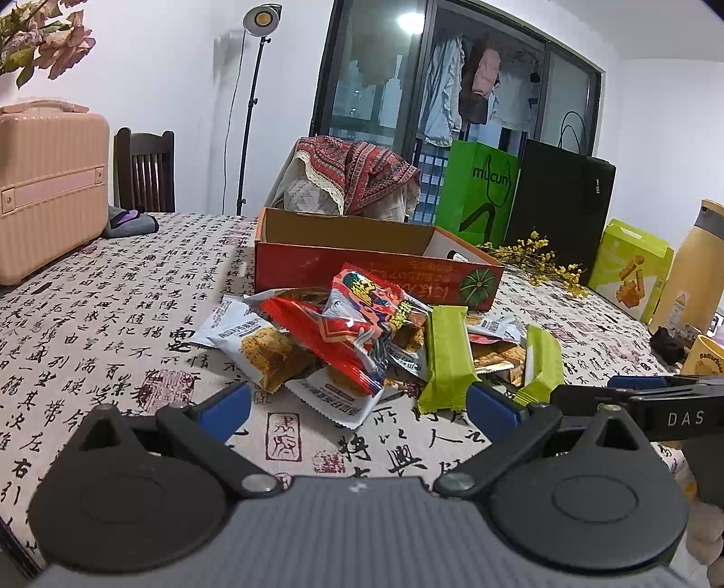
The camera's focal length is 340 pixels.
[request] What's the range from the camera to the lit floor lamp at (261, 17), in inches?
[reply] Approximately 48.3 inches.
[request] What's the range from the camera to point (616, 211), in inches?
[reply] Approximately 89.1 inches.
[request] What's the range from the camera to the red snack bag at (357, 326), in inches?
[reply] Approximately 9.0 inches.
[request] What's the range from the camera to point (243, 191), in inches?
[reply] Approximately 69.5 inches.
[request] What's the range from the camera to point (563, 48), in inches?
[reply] Approximately 71.4 inches.
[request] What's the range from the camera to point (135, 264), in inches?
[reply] Approximately 16.6 inches.
